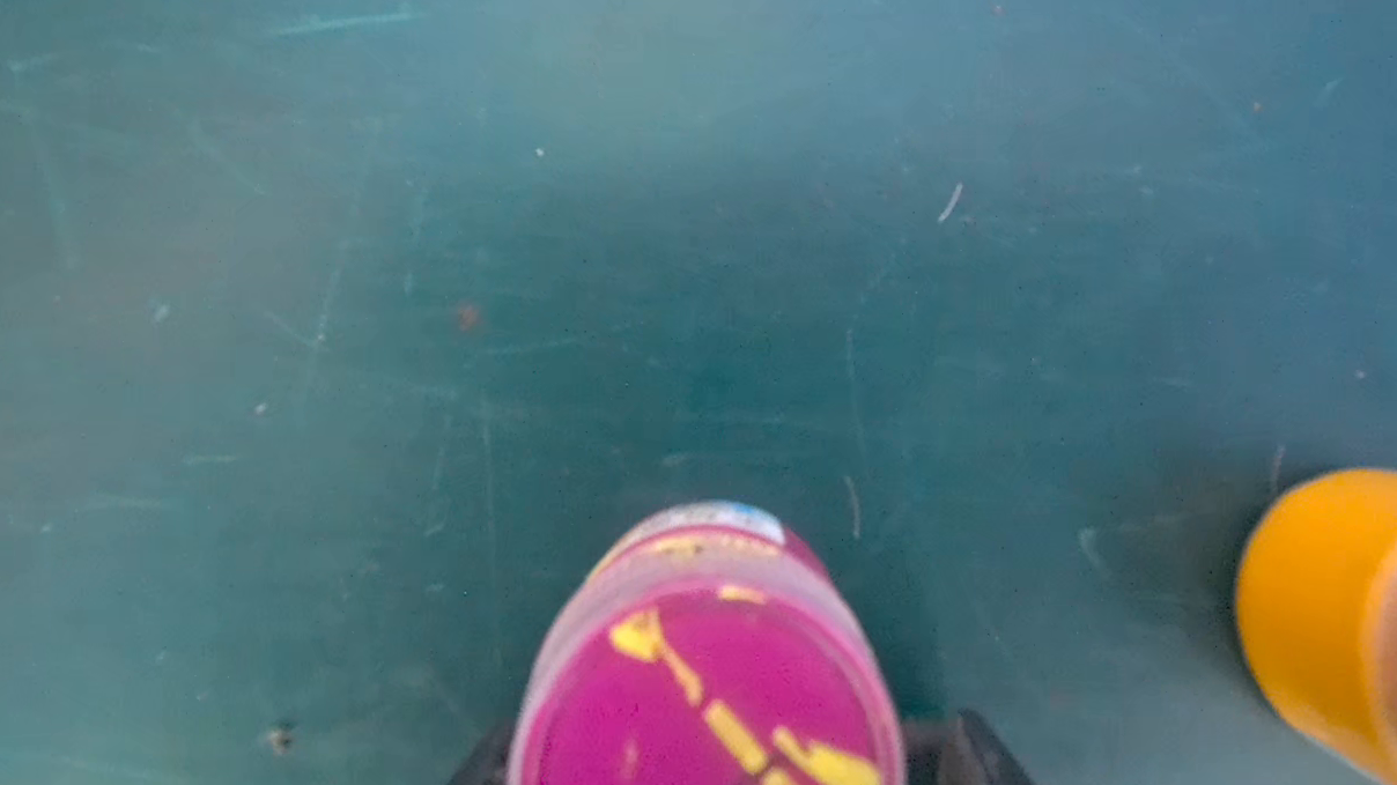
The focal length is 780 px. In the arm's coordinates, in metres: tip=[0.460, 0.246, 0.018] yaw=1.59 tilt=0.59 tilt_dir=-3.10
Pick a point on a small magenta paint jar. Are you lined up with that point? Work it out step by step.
Small magenta paint jar: pixel (708, 748)
Going straight down, the gripper lands at: (724, 774)
Error right in the image ~ -0.001 m
Error up in the image ~ 0.017 m
Image right, in the arm's axes = (cos(yaw), sin(yaw)) = (cos(1.59), sin(1.59)) = (-0.019, 1.000)
Image up, in the arm's axes = (-sin(yaw), cos(yaw)) = (-1.000, -0.019)
Move = error right * image right + error up * image up = -0.001 * (-0.019, 1.000) + 0.017 * (-1.000, -0.019) = (-0.017, -0.001) m
New position = tip + move = (0.460, 0.246) + (-0.017, -0.001) = (0.443, 0.245) m
Distance to move = sqrt((-0.017)**2 + (-0.001)**2) = 0.017 m
Lined up (within 0.02 m)? 0.017 < 0.02, so yes
